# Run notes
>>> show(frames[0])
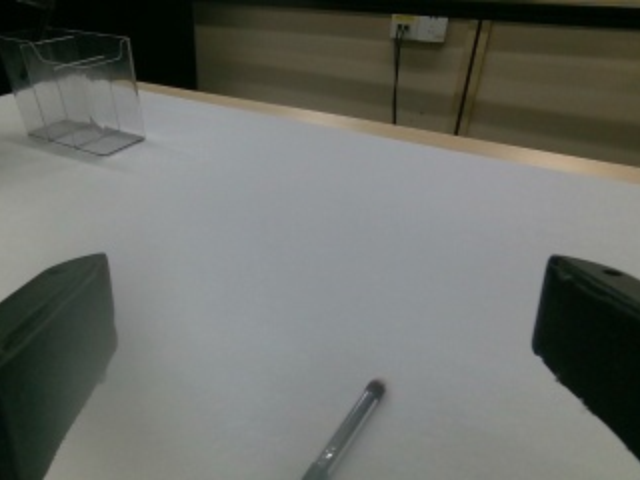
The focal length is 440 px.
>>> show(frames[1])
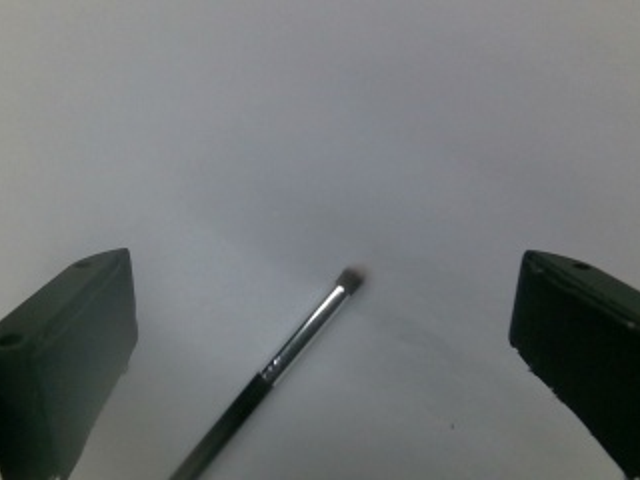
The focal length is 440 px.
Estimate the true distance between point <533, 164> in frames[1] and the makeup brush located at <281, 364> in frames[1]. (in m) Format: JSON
{"estimate_m": 0.12}
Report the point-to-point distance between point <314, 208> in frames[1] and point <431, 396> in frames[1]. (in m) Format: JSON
{"estimate_m": 0.08}
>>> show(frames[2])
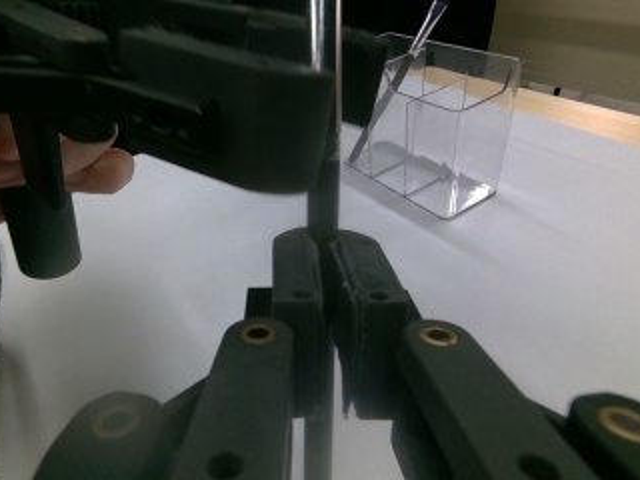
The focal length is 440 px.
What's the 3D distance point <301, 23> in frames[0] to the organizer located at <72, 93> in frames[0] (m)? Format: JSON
{"estimate_m": 1.33}
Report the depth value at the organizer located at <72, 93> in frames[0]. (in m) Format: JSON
{"estimate_m": 0.38}
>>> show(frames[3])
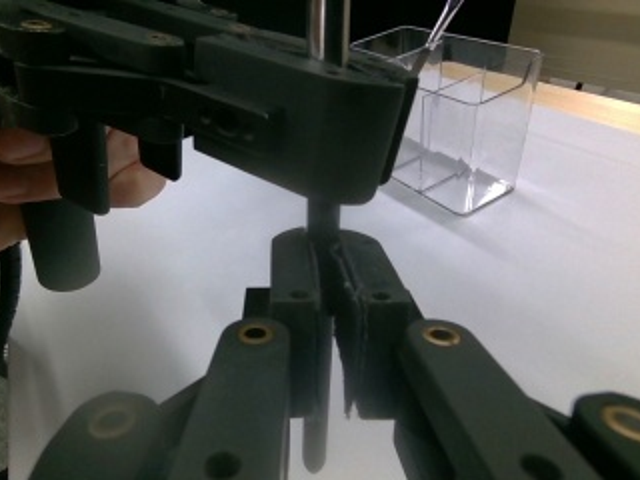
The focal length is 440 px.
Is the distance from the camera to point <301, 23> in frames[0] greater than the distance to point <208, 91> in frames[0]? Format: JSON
{"estimate": false}
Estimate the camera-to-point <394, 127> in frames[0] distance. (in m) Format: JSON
{"estimate_m": 0.56}
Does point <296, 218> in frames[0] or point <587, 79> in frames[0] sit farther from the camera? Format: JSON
{"estimate": "point <587, 79> in frames[0]"}
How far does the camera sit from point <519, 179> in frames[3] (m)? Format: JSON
{"estimate_m": 0.35}
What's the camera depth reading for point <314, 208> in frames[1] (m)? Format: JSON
{"estimate_m": 0.17}
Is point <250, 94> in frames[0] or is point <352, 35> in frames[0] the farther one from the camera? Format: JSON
{"estimate": "point <250, 94> in frames[0]"}
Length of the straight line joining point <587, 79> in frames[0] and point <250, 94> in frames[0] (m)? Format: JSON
{"estimate_m": 1.14}
